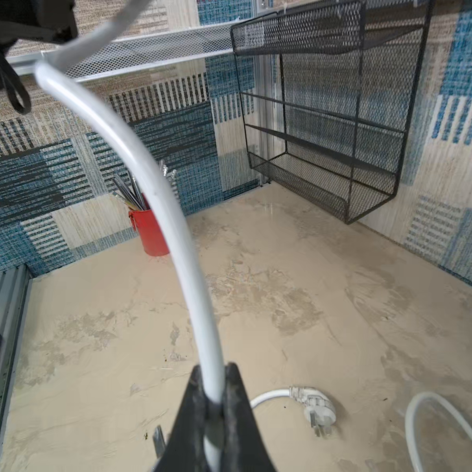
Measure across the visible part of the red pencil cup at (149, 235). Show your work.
Physical size ≈ 10.8 cm
Edges: (139, 211), (158, 255)
Size in the image = √((158 − 139)² + (255 − 211)²) = 48 px
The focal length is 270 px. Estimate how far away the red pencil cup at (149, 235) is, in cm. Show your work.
Distance from the camera = focal length × physical size / size in the image = 270 × 10.8 / 48 = 60.8 cm
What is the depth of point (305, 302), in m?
0.453
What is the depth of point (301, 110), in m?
0.639
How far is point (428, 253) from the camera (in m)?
0.489
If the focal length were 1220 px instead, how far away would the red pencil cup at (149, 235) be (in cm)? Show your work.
Distance from the camera = focal length × physical size / size in the image = 1220 × 10.8 / 48 = 274.5 cm
